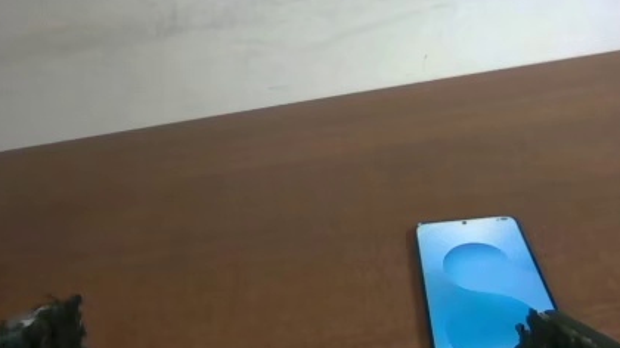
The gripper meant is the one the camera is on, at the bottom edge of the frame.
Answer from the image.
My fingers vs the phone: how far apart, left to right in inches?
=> Relative to the jaws, the side-to-side position of the phone is 4.4 inches right.
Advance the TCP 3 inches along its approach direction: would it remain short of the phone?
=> Yes
